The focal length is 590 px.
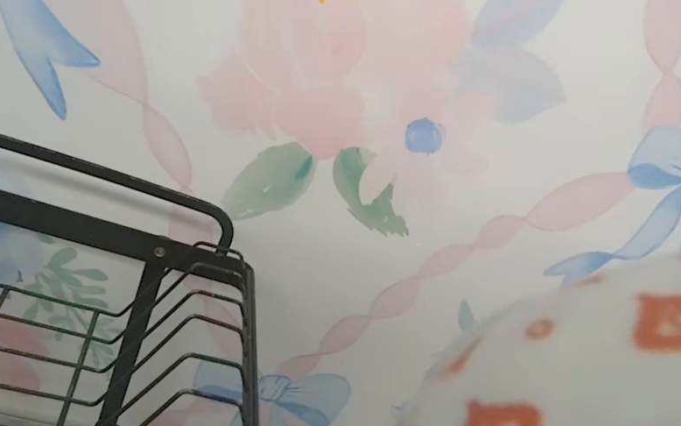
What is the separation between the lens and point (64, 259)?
0.455 m

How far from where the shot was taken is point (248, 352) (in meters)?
0.287

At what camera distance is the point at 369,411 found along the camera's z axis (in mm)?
562

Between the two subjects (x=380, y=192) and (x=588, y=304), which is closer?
(x=588, y=304)

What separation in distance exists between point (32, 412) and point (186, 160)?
26.2 centimetres

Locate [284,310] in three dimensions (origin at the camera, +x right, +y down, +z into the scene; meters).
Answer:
(-0.049, 0.079, 0.501)

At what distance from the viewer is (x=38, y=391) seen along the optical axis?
0.501 meters

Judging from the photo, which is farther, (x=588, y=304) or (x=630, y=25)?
(x=630, y=25)

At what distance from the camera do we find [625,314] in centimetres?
6.1

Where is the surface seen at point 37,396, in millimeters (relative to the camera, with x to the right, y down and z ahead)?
(-264, 149, 502)

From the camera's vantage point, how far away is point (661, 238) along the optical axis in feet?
1.688

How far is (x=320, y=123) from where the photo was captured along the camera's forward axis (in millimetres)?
435

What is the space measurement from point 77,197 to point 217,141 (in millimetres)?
112

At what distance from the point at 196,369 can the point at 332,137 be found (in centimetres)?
23.1

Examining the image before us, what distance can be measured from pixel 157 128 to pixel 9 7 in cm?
11.3

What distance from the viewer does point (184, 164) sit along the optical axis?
436 millimetres

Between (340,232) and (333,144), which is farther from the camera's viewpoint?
(340,232)

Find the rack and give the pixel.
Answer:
(68, 420)
